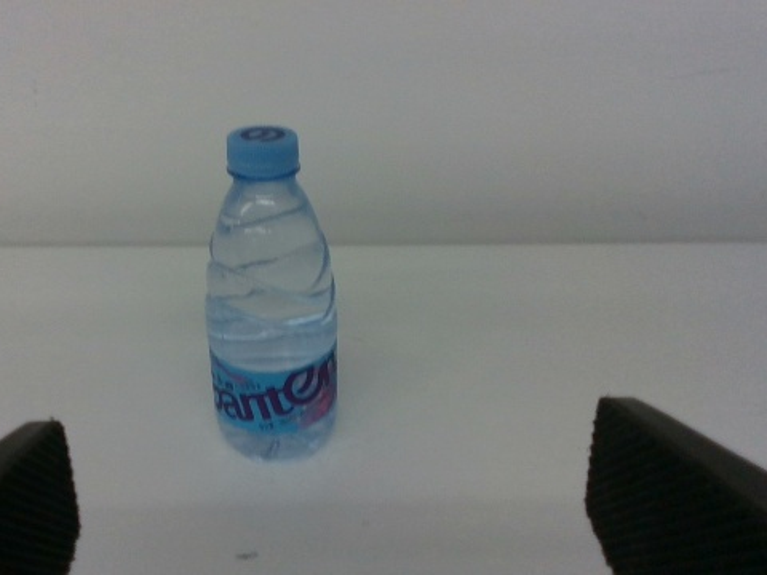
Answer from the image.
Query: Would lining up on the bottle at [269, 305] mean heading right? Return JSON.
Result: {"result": false}
